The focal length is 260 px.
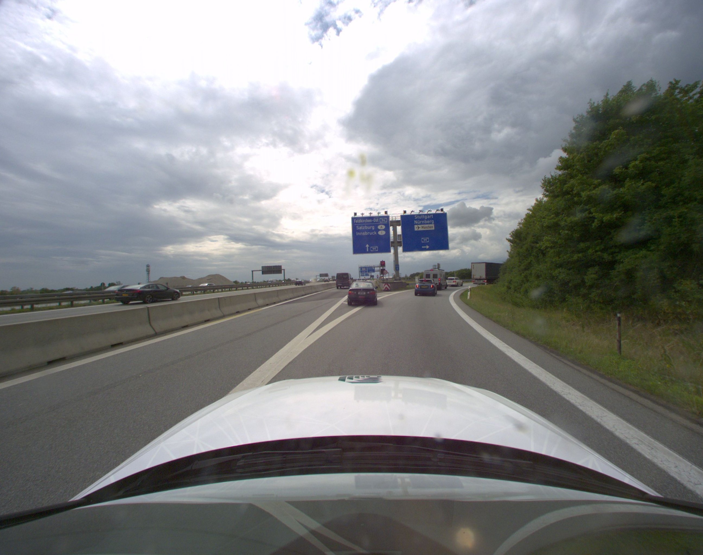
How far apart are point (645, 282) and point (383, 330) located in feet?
26.5

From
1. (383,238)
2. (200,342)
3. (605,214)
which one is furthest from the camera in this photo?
(383,238)

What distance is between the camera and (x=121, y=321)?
260 inches

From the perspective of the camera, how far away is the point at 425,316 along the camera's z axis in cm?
1039

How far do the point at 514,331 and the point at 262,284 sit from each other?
46286 mm

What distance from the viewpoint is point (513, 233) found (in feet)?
61.2

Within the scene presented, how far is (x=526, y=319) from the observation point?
8804mm

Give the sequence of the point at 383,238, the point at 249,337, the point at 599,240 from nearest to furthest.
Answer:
the point at 249,337 → the point at 599,240 → the point at 383,238

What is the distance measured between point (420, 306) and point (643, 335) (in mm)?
8049

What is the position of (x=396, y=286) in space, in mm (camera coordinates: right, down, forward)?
(4843, 1209, 31764)

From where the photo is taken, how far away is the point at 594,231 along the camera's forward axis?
1113 cm

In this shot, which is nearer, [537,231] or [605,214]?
[605,214]

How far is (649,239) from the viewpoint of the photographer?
32.0 ft

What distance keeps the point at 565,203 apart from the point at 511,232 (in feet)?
24.8

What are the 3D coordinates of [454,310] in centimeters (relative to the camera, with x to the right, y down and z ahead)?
(445, 157, 1196)

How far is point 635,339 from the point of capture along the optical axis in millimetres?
6684

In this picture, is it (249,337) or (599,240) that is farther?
(599,240)

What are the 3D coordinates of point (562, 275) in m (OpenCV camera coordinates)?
(8.93, -0.03, 11.42)

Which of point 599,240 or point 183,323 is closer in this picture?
point 183,323

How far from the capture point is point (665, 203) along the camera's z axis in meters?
8.26

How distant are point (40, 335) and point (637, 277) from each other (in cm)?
1515

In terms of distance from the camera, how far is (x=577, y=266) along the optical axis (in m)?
13.0

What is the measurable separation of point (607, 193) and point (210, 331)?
1438 cm
